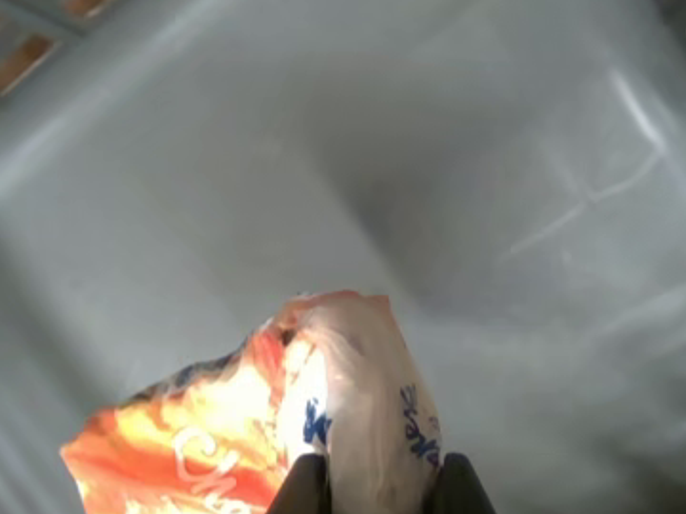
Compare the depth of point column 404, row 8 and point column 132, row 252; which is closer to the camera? Closer: point column 404, row 8
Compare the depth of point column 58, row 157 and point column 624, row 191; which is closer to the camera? Closer: point column 624, row 191
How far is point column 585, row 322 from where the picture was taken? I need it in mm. Its depth is about 198 mm.
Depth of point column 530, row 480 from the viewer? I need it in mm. It's roughly 210 mm from the lens.
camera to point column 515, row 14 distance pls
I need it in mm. 184 mm from the camera.
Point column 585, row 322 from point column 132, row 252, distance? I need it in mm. The distance is about 157 mm.
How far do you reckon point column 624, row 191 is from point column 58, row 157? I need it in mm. 189 mm or so.
